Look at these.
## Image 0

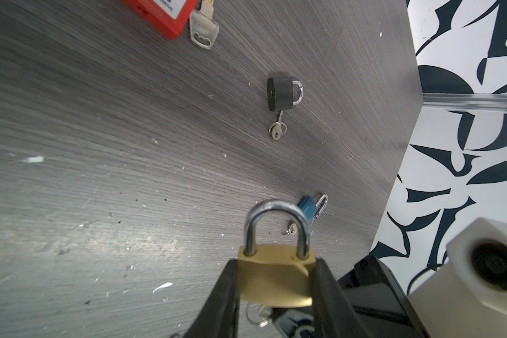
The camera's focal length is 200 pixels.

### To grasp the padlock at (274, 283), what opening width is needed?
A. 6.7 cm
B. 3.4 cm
B

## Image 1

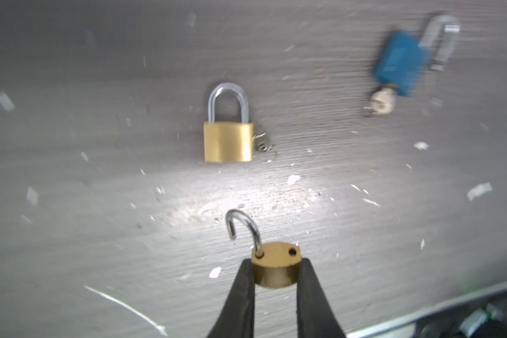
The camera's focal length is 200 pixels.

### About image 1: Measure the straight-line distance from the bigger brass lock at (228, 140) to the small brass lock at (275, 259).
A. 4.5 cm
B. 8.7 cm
B

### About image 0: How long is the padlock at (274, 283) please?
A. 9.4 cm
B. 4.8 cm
B

